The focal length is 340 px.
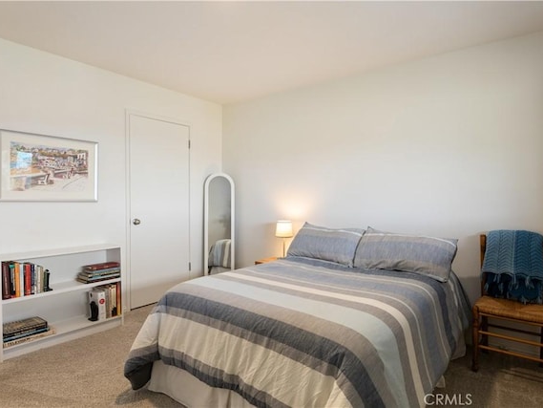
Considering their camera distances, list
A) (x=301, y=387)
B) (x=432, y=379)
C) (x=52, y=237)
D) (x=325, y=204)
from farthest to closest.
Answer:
1. (x=325, y=204)
2. (x=52, y=237)
3. (x=432, y=379)
4. (x=301, y=387)

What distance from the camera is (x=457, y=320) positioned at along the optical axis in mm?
2416

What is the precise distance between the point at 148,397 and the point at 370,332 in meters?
1.44

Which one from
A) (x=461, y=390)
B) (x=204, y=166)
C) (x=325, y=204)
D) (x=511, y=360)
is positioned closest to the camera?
(x=461, y=390)

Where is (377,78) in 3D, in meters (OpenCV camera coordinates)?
(1.02, -1.20, 3.28)

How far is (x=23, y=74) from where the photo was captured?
280 centimetres

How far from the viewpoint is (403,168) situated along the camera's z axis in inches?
124

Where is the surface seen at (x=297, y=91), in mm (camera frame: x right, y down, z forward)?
(290, -1272, 3842)

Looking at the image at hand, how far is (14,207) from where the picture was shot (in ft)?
9.06

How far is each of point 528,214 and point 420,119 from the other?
3.70 feet

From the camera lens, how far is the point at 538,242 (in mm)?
2406

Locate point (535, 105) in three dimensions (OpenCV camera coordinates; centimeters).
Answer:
(197, -73, 254)

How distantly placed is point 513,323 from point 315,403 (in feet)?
6.79

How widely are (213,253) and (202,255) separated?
146 mm

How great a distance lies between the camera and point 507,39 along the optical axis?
2648 millimetres

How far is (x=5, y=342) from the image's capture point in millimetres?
2509

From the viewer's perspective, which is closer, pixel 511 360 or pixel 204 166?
pixel 511 360

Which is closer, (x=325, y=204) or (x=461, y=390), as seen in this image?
(x=461, y=390)

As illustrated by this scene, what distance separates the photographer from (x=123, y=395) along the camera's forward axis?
209cm

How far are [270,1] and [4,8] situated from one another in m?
1.76

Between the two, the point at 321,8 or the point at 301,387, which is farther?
the point at 321,8

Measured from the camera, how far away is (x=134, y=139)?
3.58 meters

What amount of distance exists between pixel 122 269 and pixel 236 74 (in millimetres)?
2320
